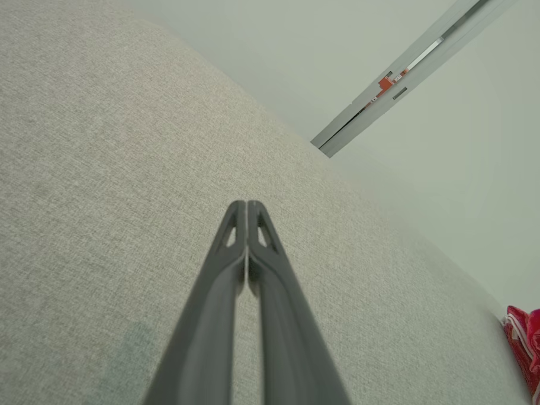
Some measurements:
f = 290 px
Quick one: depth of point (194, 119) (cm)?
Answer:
27.4 cm.
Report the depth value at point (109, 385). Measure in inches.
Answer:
5.1 in.
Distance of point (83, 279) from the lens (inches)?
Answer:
5.6 in.
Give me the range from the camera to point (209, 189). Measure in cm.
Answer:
23.1 cm.
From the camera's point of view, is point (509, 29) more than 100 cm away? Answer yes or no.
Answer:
No.
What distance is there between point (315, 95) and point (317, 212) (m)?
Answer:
0.477 m.
